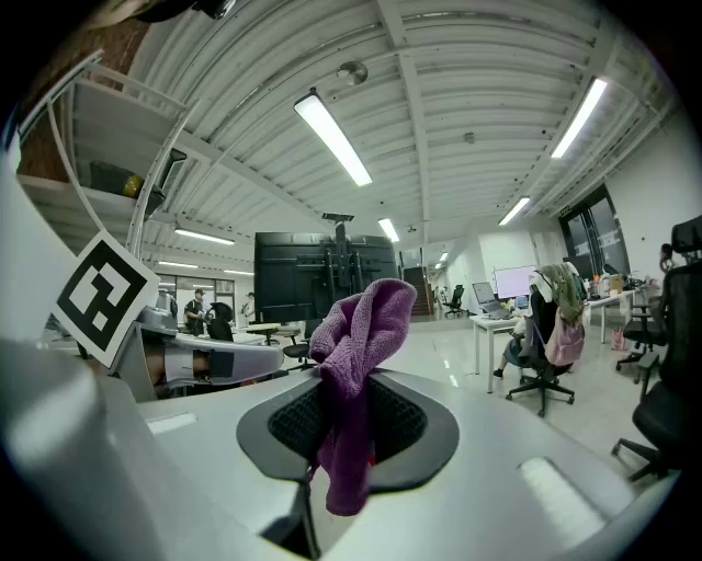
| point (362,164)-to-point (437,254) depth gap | 3.09 m. |
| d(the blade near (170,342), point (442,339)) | Not in frame. |
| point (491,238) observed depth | 3.19 m. |
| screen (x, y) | (323,268) |
